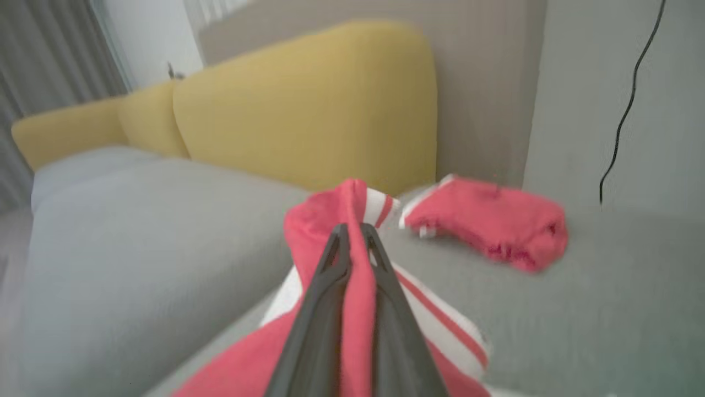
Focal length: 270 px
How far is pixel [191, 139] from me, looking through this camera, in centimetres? approx. 116.7 centimetres
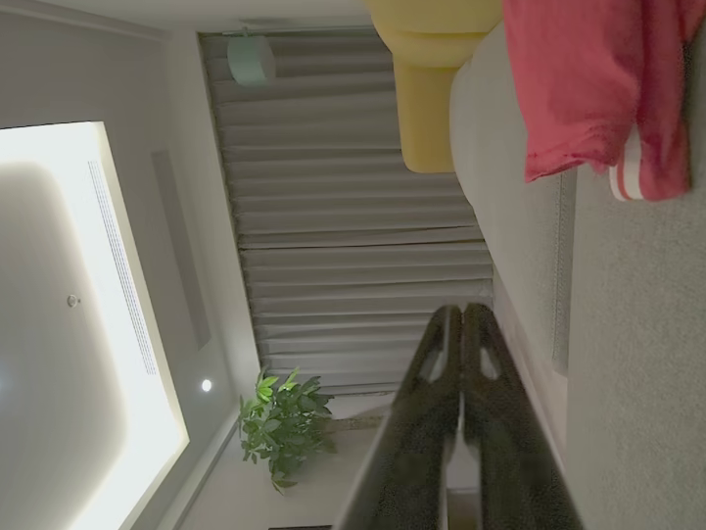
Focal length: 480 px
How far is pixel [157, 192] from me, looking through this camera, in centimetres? approx. 363.7 centimetres
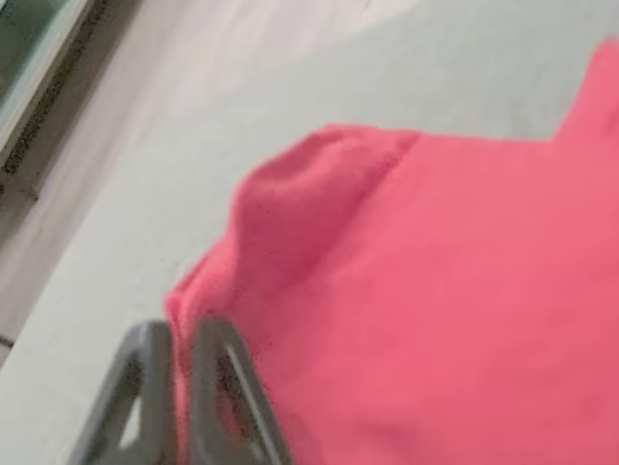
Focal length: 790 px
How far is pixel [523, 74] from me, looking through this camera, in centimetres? approx. 26.4 centimetres
